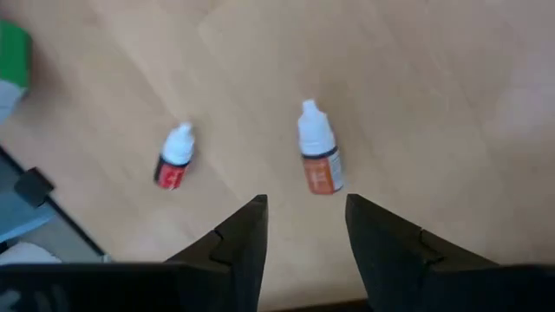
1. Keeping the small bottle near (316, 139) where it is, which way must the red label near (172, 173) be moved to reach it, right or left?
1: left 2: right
2: right
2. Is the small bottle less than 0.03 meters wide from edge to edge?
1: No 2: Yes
2: Yes
